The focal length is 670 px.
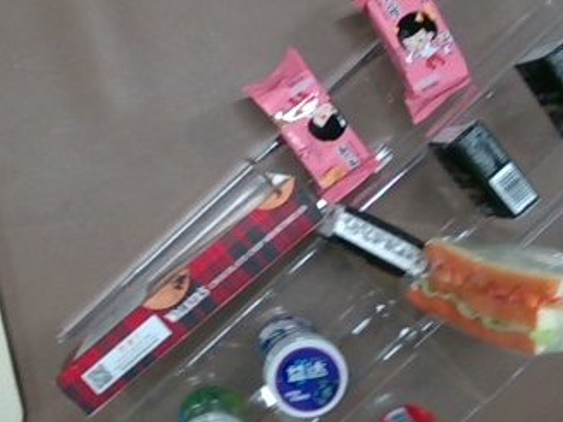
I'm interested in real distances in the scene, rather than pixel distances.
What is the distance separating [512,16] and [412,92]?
5.90 inches

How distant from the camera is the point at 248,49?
60.4 cm

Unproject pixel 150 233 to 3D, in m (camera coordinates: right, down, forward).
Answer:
(-0.120, 0.020, 0.598)

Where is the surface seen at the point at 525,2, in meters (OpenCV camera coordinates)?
(0.222, -0.191, 0.635)

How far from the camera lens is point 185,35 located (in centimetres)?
59.6

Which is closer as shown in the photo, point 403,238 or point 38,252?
point 403,238

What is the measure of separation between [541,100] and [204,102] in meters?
0.28

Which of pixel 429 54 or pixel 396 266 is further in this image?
pixel 429 54

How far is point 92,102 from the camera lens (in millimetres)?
587

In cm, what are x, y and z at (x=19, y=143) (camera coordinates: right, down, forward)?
(-23.6, -6.1, 58.0)

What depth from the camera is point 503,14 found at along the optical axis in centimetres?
63.3

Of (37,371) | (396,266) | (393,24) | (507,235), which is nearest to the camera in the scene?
(396,266)

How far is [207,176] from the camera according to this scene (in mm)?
603

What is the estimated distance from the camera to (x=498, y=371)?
0.65 m

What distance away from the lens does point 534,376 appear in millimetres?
654

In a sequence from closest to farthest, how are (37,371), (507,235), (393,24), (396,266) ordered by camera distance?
1. (396,266)
2. (393,24)
3. (37,371)
4. (507,235)

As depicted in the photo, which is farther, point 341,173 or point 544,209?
point 544,209

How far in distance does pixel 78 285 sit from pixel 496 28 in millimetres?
450

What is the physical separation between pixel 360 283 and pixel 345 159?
0.12 meters

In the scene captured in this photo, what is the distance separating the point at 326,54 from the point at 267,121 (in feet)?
0.27

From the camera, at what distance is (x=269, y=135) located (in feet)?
1.99

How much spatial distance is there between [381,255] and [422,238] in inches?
6.23

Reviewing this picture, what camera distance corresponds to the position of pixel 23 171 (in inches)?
22.89
